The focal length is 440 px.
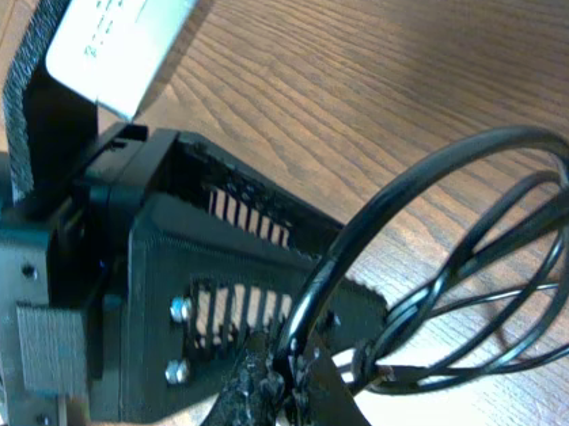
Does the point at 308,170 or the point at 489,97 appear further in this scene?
the point at 308,170

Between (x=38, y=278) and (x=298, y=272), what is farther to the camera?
(x=298, y=272)

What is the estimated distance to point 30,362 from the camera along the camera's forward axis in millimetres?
102

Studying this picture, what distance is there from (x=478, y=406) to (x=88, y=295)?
0.246m

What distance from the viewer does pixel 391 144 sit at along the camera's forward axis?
0.313 meters

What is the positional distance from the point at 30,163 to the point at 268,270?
0.222ft

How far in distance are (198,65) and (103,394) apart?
377mm

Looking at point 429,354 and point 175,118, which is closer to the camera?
point 429,354

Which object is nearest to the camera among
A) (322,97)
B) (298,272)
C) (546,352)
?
(298,272)

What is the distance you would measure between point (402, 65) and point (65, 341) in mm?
286

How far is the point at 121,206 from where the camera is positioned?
11.3 centimetres

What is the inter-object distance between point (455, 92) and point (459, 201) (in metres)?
0.072

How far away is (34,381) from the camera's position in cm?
10.5

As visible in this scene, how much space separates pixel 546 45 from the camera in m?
0.263

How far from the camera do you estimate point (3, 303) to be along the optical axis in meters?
0.096

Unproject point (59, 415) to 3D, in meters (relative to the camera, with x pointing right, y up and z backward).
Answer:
(-0.058, -0.053, -0.112)

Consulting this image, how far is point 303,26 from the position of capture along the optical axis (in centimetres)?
36.9

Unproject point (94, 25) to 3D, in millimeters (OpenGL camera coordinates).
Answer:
(-43, 42, -97)

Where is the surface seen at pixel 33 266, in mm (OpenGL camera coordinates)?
(-54, -12, -93)

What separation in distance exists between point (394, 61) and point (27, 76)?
10.62 inches

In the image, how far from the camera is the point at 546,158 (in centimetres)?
25.8

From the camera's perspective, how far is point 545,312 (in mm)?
235

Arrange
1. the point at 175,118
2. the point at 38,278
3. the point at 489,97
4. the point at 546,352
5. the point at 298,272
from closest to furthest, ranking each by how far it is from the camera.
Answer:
the point at 38,278, the point at 298,272, the point at 546,352, the point at 489,97, the point at 175,118
